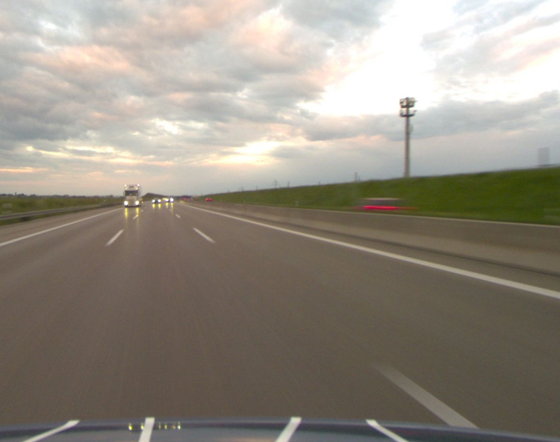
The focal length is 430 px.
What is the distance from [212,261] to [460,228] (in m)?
5.57

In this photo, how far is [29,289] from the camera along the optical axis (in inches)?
283

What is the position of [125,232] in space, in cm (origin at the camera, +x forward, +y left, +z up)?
(1949, 738, -56)

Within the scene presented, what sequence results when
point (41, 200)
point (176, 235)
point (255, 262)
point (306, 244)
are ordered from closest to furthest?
1. point (255, 262)
2. point (306, 244)
3. point (176, 235)
4. point (41, 200)

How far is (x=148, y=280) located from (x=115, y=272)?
4.38ft

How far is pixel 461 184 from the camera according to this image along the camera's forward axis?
5162cm

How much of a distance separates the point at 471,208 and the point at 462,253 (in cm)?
3592

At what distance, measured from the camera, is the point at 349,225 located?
16.6 metres

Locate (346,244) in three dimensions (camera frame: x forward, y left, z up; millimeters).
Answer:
(14315, -1715, -696)

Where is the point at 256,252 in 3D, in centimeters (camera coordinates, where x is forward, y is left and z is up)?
(1254, 82, -87)

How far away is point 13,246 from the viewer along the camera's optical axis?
13437 millimetres

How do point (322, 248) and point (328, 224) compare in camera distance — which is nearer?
point (322, 248)

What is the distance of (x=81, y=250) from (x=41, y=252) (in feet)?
4.18

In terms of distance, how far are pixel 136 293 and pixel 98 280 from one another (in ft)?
4.75

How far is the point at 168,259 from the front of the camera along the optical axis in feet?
35.7

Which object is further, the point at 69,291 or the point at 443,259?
the point at 443,259

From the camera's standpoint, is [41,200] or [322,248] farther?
[41,200]

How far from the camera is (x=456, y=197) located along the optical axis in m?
48.9

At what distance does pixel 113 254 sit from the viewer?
11843 mm

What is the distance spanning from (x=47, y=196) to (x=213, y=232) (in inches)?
1355

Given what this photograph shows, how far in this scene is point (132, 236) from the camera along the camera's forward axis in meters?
17.3

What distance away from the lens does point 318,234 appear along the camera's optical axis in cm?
1750

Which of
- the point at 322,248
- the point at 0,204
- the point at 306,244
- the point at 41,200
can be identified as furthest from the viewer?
the point at 41,200
